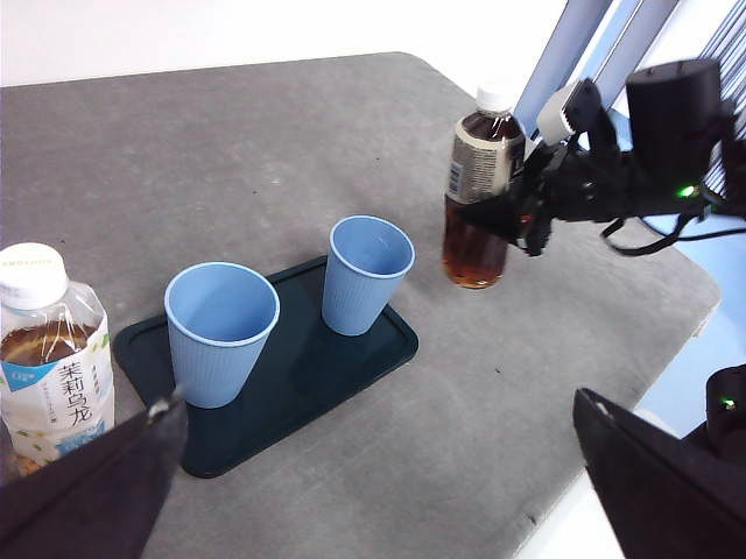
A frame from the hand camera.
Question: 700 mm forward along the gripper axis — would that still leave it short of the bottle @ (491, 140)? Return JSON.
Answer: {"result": false}

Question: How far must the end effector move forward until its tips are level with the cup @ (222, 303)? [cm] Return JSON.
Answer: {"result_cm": 30.6}

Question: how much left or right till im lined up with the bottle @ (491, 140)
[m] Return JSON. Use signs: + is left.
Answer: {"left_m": -0.097}

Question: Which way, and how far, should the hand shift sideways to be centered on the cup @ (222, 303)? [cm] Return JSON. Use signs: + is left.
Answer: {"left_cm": 13.6}

